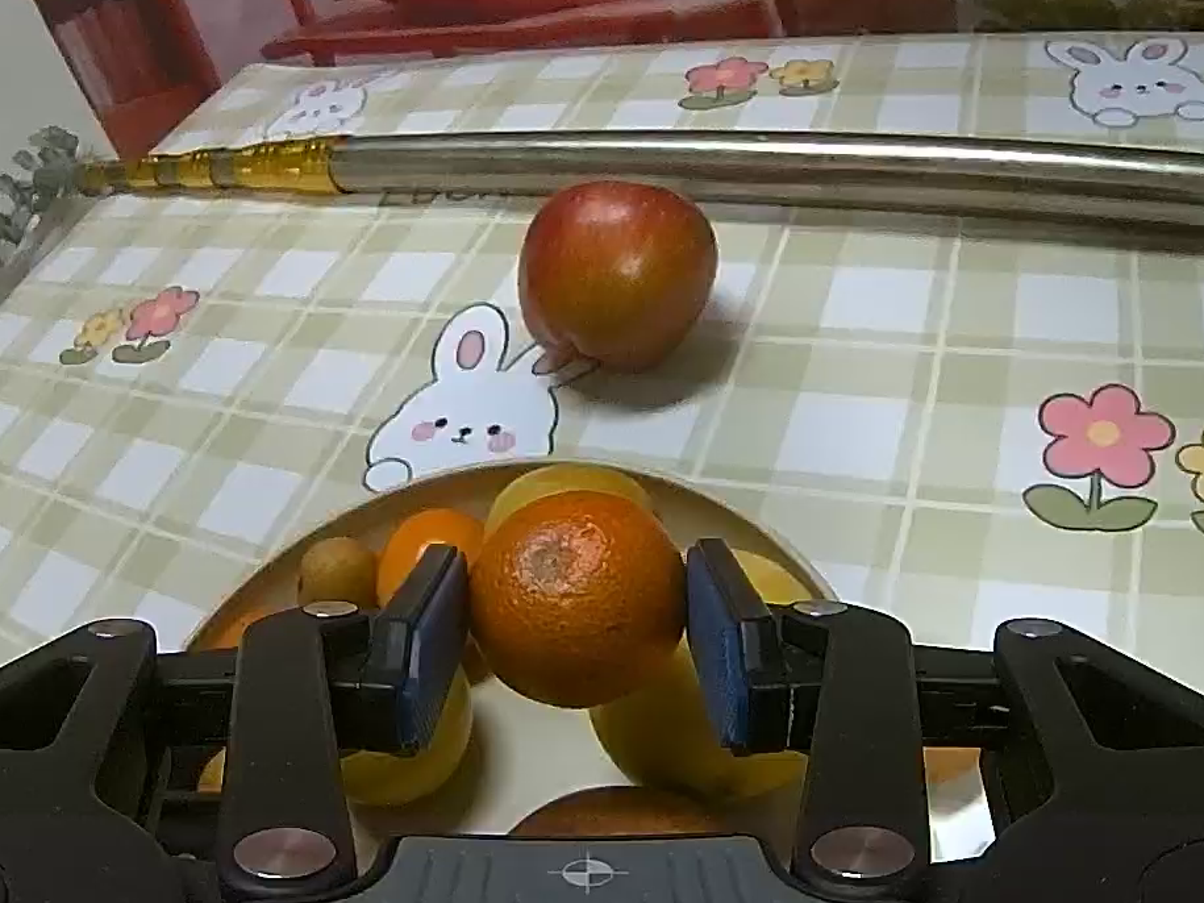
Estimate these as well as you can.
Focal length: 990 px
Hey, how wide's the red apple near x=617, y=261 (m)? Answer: About 0.063 m
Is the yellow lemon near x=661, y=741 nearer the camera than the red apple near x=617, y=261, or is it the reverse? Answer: The yellow lemon
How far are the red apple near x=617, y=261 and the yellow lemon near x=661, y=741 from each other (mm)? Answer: About 163 mm
